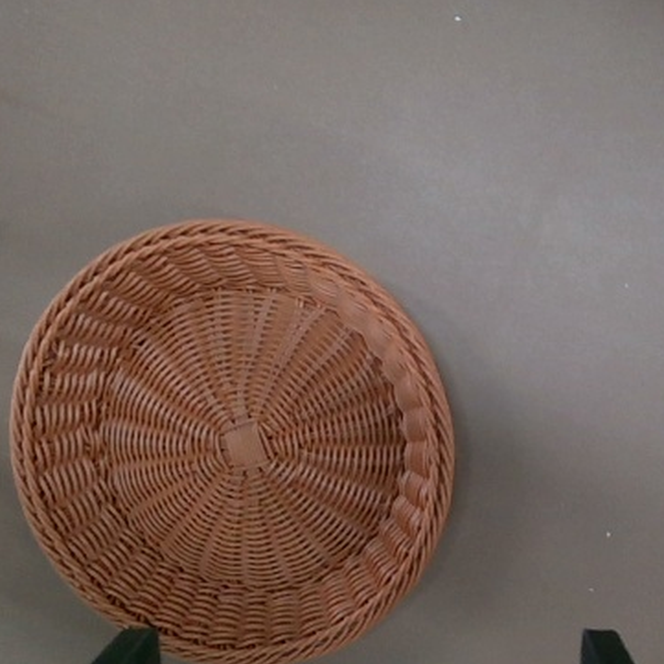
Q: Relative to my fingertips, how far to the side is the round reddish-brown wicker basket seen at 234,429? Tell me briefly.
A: Just about 4.8 inches left.
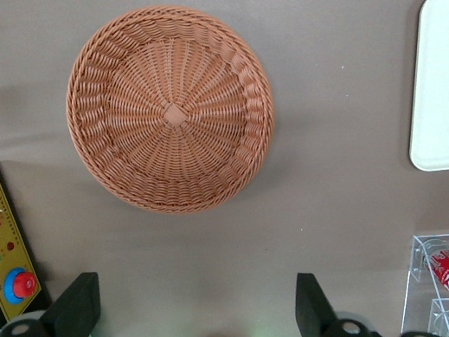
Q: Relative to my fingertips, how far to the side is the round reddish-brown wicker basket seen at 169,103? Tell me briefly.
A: Just about 2.7 inches left.
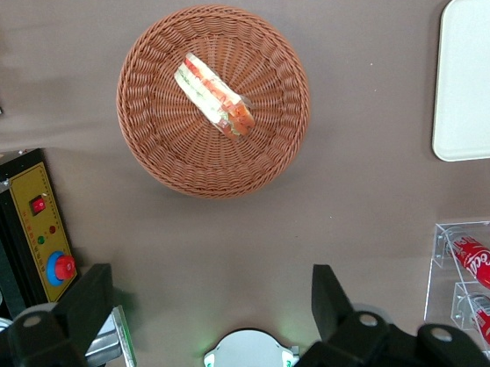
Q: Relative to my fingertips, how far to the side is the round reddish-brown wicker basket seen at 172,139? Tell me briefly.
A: Just about 3.9 inches left.
